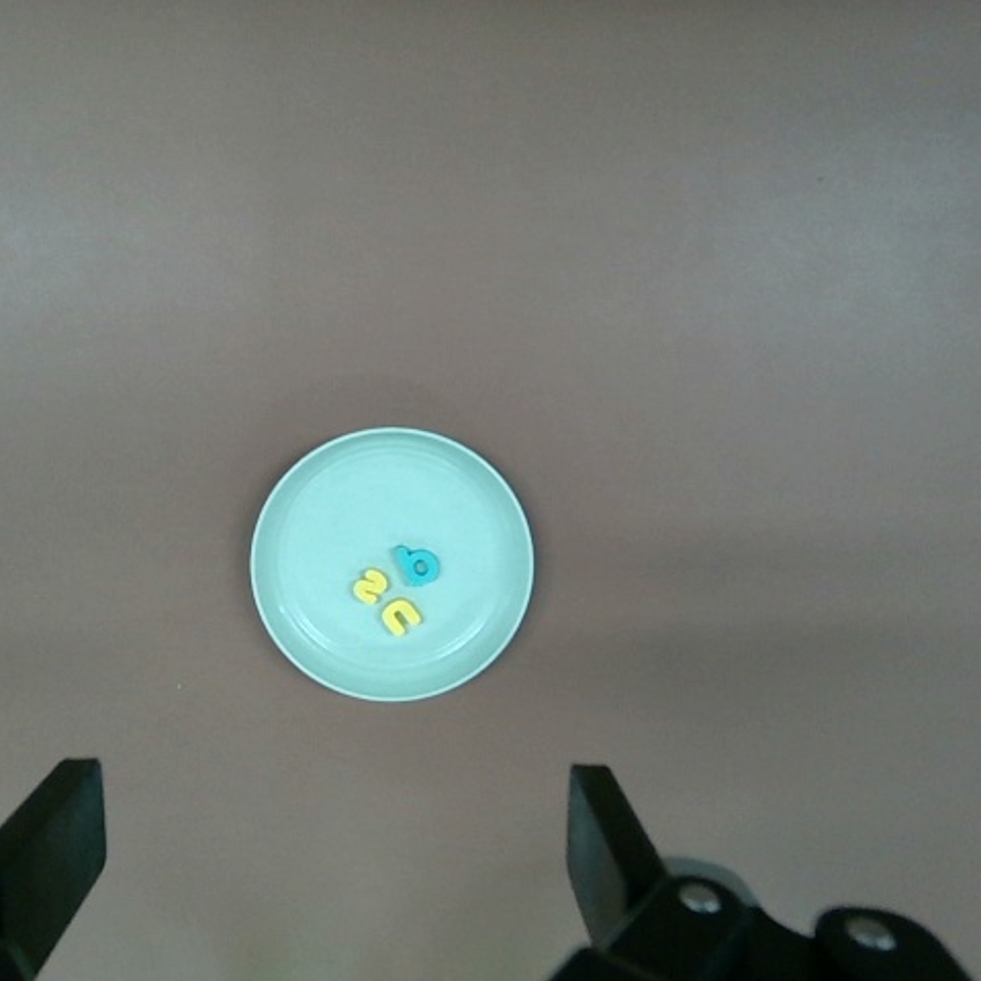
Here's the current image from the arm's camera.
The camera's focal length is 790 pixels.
**Question:** By how much, and which way, is the blue plate @ <393, 556> off to the side of the gripper? Answer in centimetres.
**Answer:** right 1.3 centimetres

